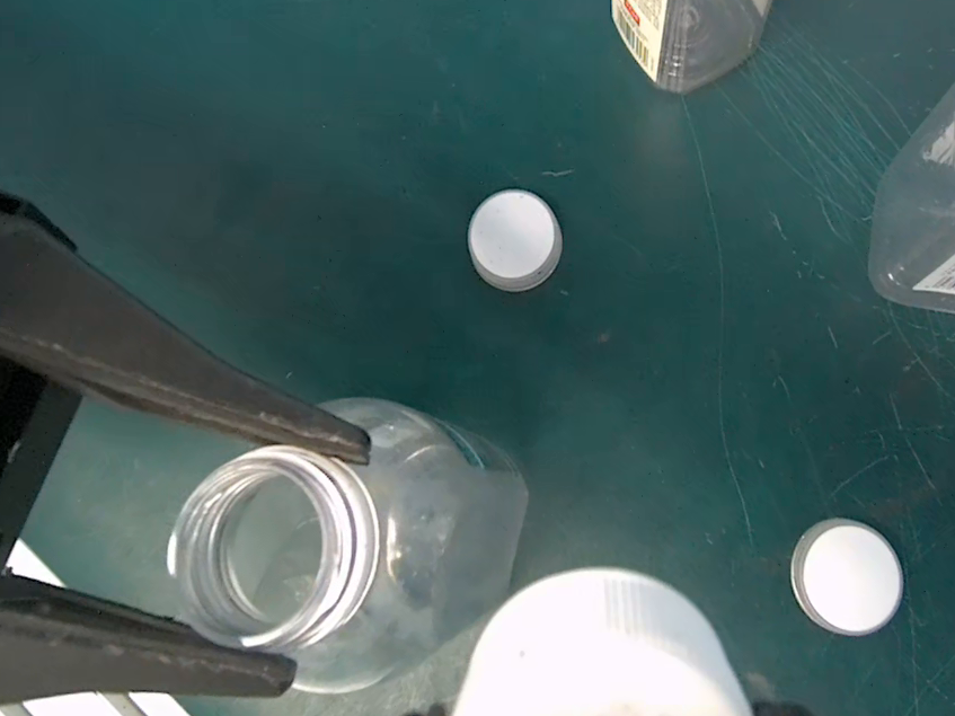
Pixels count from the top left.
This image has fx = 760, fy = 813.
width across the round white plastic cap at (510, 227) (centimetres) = 4
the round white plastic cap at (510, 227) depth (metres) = 0.33
